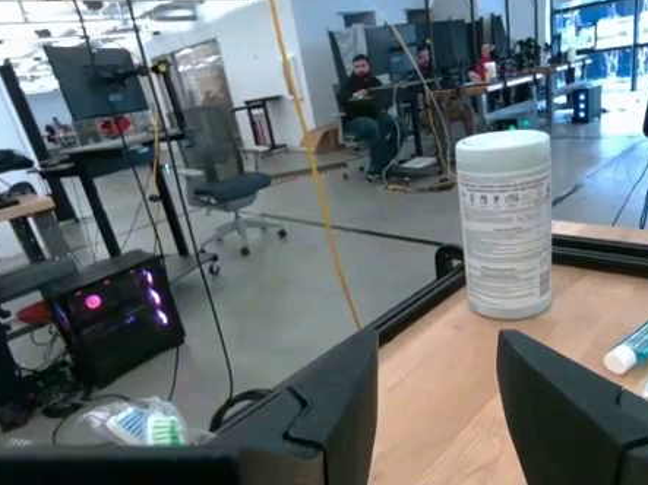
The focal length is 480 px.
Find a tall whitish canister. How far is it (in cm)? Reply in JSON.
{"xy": [502, 158], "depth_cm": 50.3}
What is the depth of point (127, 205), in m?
3.434
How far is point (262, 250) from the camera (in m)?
3.519
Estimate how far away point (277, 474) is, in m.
0.043
